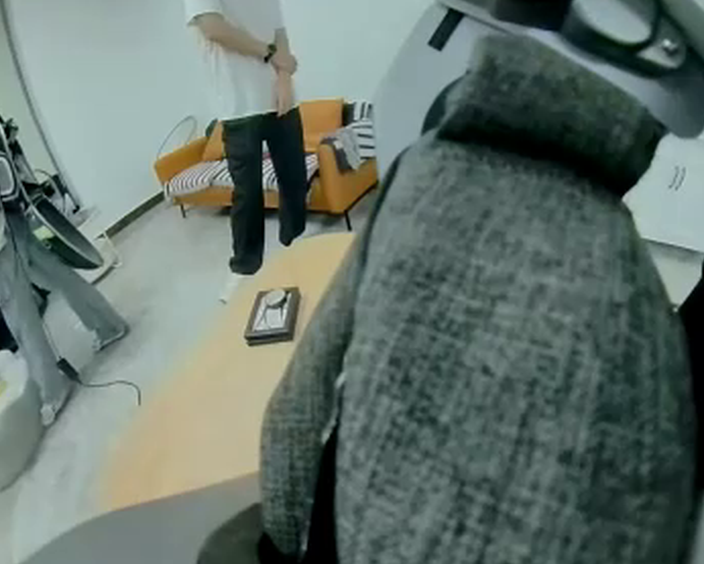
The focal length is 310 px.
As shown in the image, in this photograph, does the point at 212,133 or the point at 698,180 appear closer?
the point at 698,180

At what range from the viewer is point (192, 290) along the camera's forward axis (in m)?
1.789

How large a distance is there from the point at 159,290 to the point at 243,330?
1449mm

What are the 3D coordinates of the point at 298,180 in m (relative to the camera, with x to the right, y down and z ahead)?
(-0.298, -0.542, 1.663)

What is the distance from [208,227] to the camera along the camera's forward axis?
2.349m

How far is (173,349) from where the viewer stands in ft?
4.783

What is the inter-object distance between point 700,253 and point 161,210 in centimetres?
413.0

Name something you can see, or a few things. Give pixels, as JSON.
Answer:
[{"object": "grey woven strap", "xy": [515, 446]}]

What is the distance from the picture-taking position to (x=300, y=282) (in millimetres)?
851

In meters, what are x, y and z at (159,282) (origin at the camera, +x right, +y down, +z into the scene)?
(-1.239, -0.016, 1.929)

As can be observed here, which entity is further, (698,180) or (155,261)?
(155,261)

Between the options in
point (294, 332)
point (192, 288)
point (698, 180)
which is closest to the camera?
point (294, 332)

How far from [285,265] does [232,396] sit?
16.25 inches

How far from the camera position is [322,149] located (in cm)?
159.6

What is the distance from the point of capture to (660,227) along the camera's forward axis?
42.26 inches

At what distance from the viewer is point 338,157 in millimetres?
1608

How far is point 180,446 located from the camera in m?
0.562

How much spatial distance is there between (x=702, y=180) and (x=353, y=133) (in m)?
1.851
